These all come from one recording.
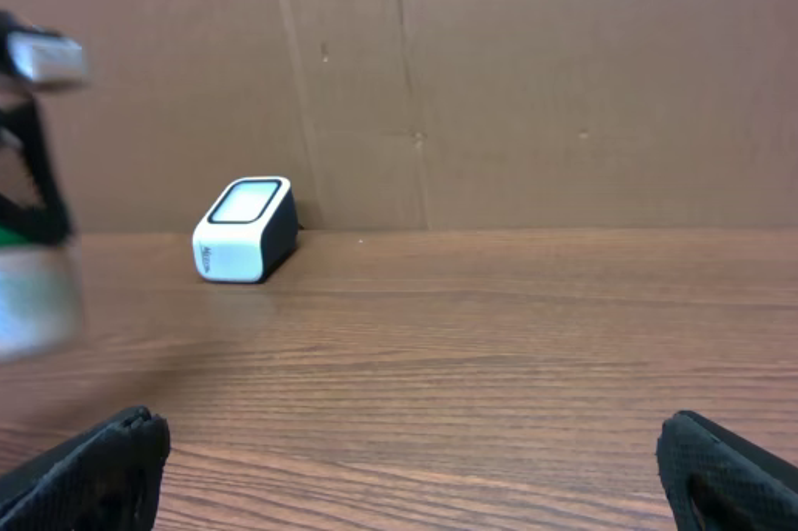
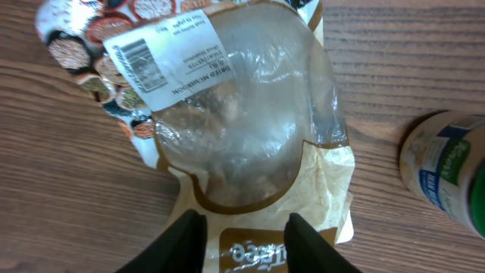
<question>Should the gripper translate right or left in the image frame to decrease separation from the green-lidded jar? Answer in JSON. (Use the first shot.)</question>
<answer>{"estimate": "left"}</answer>
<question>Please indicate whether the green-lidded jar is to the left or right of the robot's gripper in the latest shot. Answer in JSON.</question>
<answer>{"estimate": "right"}</answer>
